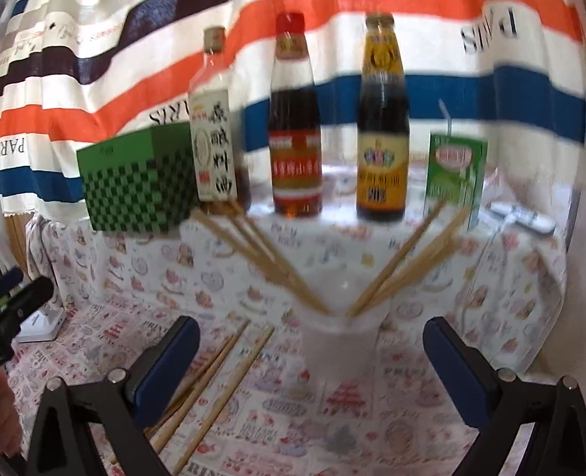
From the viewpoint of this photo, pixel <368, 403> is 22.4 cm away.
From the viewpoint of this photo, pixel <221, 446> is 18.3 cm away.
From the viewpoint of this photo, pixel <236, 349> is 31.1 cm away.
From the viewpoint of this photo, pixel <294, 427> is 20.5 cm away.
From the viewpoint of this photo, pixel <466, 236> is 25.3 cm away.
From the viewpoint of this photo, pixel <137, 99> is 33.3 cm away.
